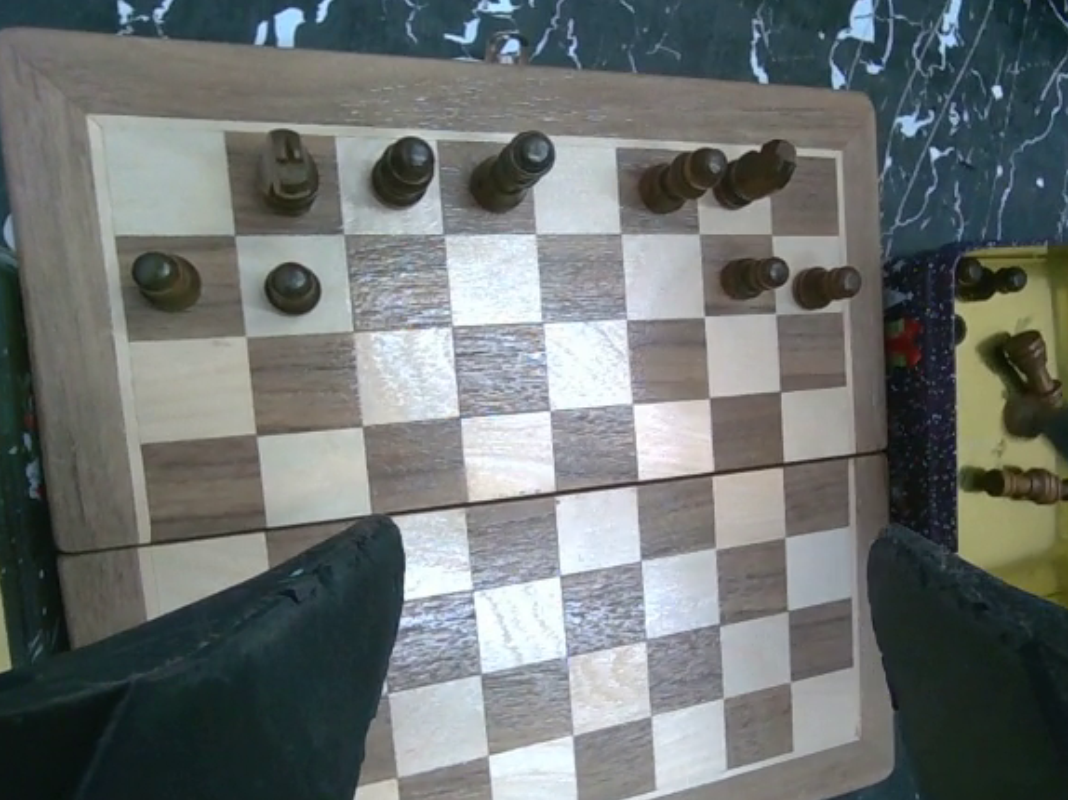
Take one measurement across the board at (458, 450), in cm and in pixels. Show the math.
Physical size ~ 28.5 cm
Opposite edges: (47, 460), (882, 441)
Size in the image = sqrt((882 - 47)**2 + (460 - 441)**2) = 835 px
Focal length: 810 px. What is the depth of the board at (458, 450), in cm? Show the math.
Distance = focal length * physical size / size in the image = 810 * 28.5 / 835 = 27.6 cm
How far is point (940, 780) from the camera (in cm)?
11.3
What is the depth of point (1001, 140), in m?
0.378
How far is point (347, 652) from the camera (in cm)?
12.0
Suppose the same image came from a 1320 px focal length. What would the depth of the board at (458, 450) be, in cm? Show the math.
Distance = focal length * physical size / size in the image = 1320 * 28.5 / 835 = 45.1 cm
